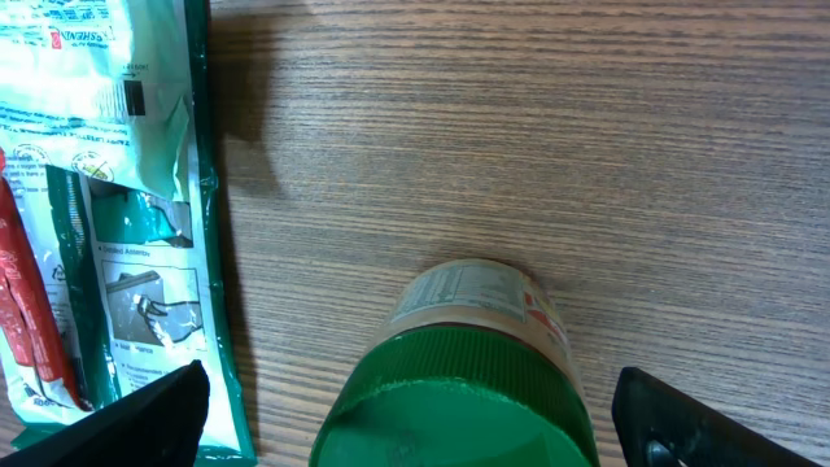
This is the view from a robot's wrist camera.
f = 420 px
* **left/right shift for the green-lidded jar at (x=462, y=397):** Right by 1 cm.
